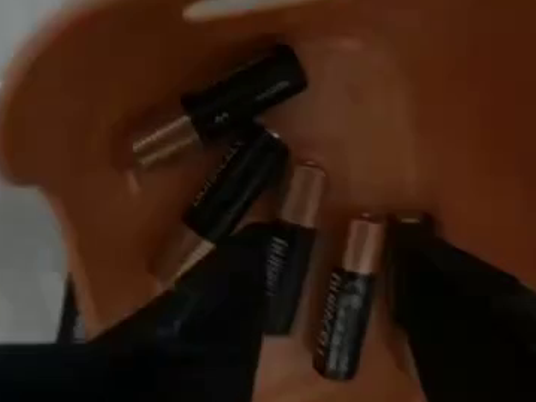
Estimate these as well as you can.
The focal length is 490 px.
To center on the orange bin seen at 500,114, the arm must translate right.
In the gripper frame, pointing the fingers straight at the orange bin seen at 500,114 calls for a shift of 4.0 cm right and 2.6 cm up.
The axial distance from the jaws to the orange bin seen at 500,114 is 1.3 cm.
